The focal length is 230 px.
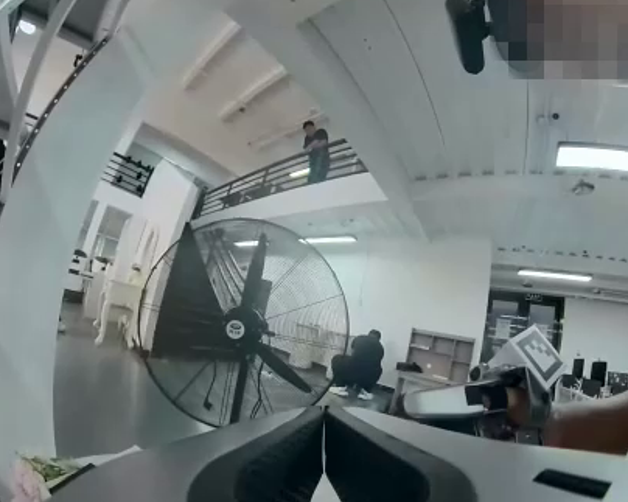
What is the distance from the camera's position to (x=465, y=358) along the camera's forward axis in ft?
7.990

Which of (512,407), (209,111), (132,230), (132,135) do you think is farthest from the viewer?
(209,111)

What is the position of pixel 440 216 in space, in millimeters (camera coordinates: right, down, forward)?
(1664, -489, 2901)

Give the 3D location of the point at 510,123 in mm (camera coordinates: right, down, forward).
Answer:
(1501, -1056, 1432)

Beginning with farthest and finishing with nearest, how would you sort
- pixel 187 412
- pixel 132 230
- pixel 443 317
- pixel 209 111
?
pixel 209 111, pixel 132 230, pixel 443 317, pixel 187 412

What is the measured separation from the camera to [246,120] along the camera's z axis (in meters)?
5.490

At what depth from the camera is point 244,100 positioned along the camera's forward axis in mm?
4865

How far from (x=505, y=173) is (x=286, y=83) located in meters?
4.293

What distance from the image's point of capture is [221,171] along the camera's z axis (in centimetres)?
587.1

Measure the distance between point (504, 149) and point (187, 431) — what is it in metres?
3.347

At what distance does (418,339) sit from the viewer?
2856mm

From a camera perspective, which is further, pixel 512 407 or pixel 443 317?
pixel 443 317

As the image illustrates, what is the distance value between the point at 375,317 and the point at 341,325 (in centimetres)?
268.9

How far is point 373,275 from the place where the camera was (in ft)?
11.642

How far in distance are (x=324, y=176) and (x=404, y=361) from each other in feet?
9.752

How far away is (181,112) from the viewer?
16.136ft

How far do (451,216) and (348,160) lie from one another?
171.1cm

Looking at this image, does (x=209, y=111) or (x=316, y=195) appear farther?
(x=209, y=111)

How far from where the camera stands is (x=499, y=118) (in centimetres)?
144.8

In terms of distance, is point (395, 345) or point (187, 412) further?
point (395, 345)

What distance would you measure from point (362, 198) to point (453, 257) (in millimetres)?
1560

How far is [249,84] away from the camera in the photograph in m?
4.589

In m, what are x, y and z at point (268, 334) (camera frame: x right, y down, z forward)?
(-0.166, 0.297, 0.792)
